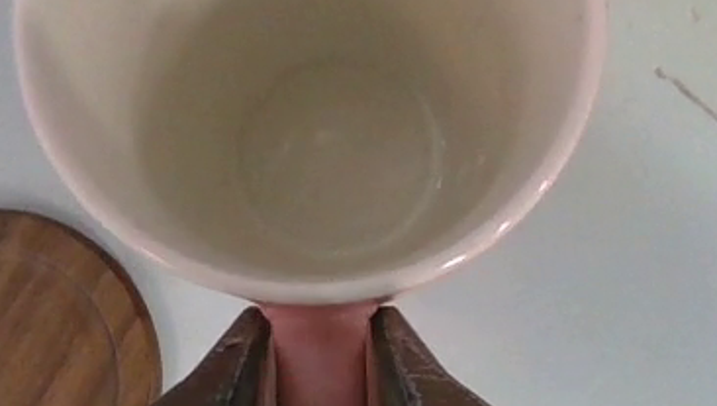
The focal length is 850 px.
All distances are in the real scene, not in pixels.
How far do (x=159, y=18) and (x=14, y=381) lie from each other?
12.3cm

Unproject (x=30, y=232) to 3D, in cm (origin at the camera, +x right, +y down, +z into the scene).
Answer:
(-8.7, 0.8, 21.8)

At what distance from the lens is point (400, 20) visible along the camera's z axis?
158 millimetres

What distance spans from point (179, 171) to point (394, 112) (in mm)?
47

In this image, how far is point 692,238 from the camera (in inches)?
8.73

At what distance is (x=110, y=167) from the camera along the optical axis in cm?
11.9

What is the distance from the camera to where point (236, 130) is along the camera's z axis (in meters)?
0.168

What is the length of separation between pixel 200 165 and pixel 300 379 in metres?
0.048

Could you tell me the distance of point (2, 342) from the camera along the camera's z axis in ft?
0.708

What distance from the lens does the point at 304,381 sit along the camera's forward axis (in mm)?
130

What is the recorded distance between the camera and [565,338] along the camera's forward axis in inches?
8.64

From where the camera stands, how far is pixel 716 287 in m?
0.220

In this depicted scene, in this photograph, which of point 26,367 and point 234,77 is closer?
point 234,77

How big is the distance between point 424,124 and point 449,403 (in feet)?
0.266

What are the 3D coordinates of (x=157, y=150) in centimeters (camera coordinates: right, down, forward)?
(-3.3, -0.9, 13.9)

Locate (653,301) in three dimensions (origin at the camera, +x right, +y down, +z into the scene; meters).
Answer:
(0.076, 0.025, 0.220)

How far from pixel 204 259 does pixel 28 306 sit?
0.124m

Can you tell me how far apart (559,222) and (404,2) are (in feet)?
0.301

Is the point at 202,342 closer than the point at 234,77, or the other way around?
the point at 234,77

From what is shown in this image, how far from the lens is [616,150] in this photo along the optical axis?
224 mm
